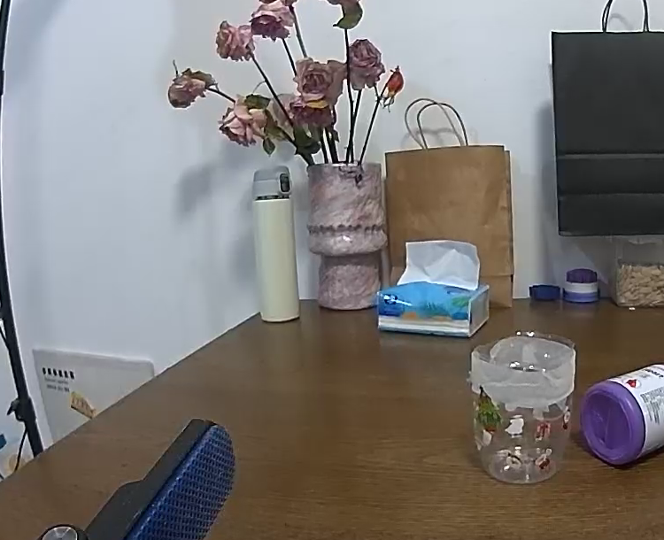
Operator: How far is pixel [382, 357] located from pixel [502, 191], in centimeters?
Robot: 37.6 centimeters
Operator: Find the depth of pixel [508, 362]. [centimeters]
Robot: 33.8 centimeters
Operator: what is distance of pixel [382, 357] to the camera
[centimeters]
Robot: 65.0 centimeters
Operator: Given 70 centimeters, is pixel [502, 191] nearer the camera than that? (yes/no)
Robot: no
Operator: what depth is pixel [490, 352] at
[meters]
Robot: 0.353 meters
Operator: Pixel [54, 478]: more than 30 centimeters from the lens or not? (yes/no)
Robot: yes
